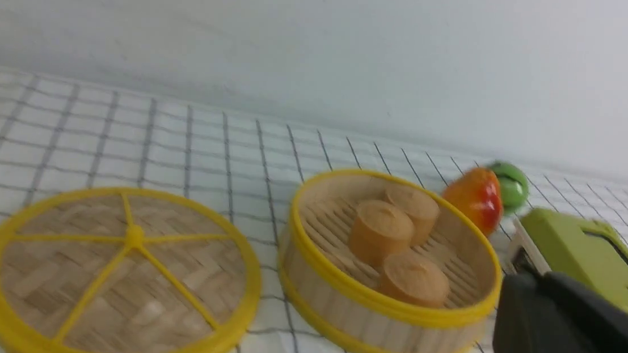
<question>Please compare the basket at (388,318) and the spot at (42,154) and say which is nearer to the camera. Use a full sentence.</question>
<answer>Of the basket at (388,318) and the spot at (42,154), the camera is closer to the basket at (388,318).</answer>
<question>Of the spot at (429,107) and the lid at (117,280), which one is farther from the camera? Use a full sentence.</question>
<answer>Of the lid at (117,280) and the spot at (429,107), the more distant from the viewpoint is the spot at (429,107).</answer>
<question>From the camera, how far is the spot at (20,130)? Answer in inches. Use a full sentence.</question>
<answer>The camera sees the spot at (20,130) at a depth of 23.0 inches.</answer>
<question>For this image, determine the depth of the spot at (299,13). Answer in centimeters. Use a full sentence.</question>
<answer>The range from the camera to the spot at (299,13) is 72.5 centimeters.</answer>
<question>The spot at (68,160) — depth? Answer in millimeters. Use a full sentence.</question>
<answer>The spot at (68,160) is at a depth of 560 millimeters.</answer>
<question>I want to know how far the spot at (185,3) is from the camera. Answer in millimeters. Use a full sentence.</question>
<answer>Looking through the camera, the spot at (185,3) is about 698 millimeters away.</answer>
